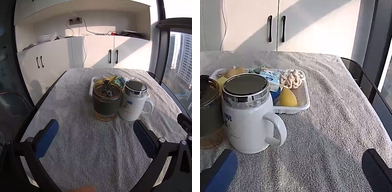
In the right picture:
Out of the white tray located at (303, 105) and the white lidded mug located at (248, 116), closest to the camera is the white lidded mug.
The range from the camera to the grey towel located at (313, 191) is 251mm.
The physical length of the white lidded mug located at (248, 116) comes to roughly 143mm.
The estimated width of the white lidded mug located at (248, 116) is 84mm.
